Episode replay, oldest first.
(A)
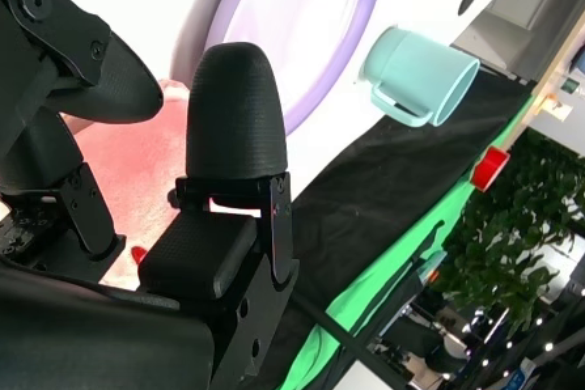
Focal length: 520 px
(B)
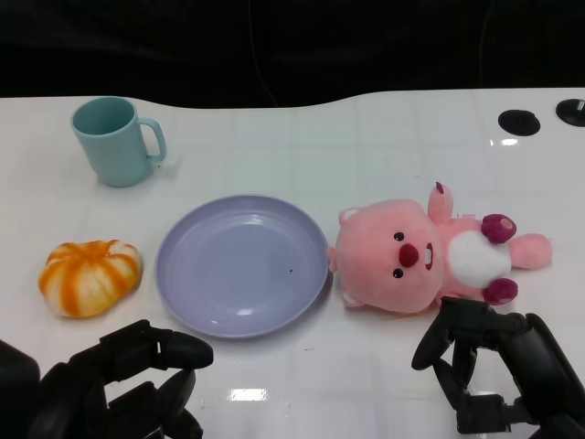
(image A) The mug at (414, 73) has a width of 106 millimeters.
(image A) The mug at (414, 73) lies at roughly 511 millimeters from the camera.
